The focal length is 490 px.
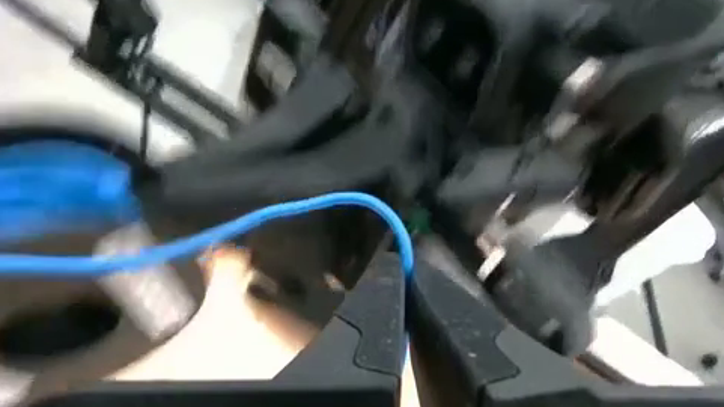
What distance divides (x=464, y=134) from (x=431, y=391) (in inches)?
3.48

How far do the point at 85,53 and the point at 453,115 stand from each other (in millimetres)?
579

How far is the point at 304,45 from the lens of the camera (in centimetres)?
18.9

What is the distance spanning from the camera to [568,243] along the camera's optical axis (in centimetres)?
51.1

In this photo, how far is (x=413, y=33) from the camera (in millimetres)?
155

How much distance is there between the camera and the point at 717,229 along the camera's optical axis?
3310 millimetres

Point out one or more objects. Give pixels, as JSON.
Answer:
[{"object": "single loose strand", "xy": [399, 234]}]

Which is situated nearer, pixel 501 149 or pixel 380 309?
pixel 380 309

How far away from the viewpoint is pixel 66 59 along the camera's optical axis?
5.312ft

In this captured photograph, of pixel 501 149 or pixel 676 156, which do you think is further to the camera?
pixel 676 156

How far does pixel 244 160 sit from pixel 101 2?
504mm

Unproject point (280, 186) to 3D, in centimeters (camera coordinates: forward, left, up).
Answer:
(13.1, 2.2, 0.5)

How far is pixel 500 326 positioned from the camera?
7.3 cm

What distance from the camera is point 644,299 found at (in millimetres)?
2450

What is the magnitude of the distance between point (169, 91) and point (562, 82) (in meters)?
0.575

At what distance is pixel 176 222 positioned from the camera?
0.405 ft

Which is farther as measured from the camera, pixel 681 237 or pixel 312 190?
pixel 681 237

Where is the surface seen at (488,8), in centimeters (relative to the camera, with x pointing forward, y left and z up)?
(12.7, -3.3, 5.1)
